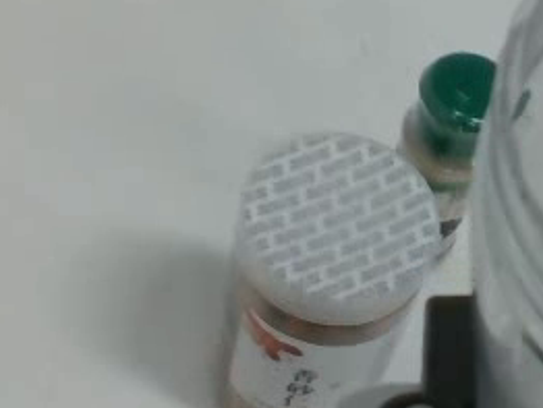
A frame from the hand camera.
### Do you know how wide the white lid is? A rough figure will do.
~62 millimetres.

